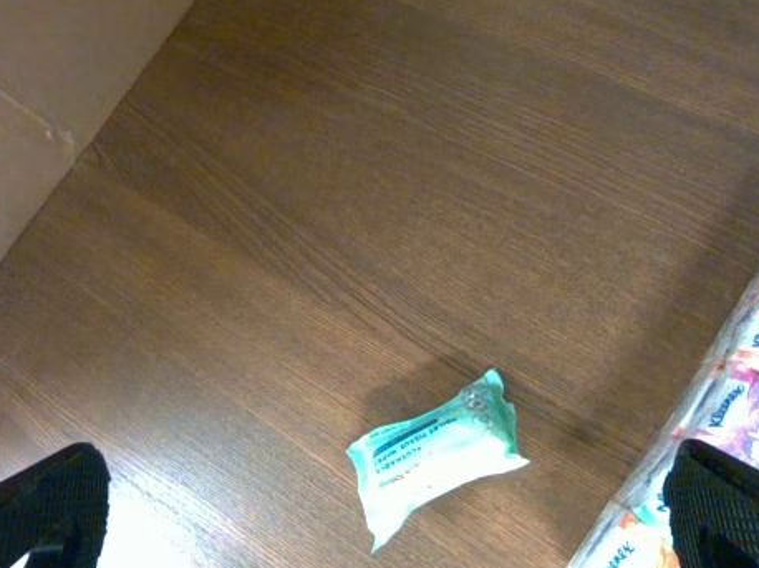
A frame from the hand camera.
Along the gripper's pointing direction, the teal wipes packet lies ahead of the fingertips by 19.0 cm.
